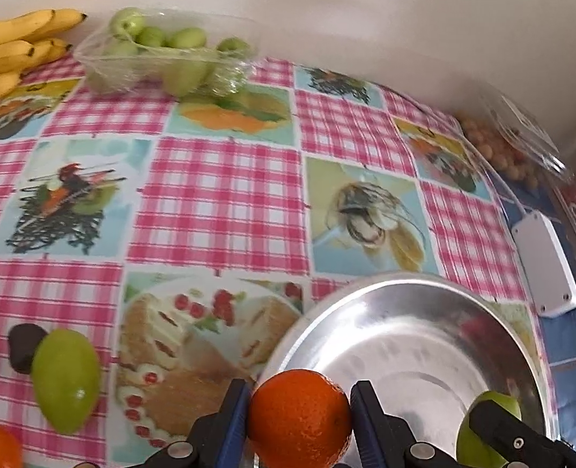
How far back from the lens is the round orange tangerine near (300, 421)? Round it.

The round orange tangerine near (300, 421) sits about 9 centimeters away.

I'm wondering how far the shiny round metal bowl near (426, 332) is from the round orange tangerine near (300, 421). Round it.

Roughly 16 centimeters.

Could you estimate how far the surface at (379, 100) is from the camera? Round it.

Looks like 40 centimeters.

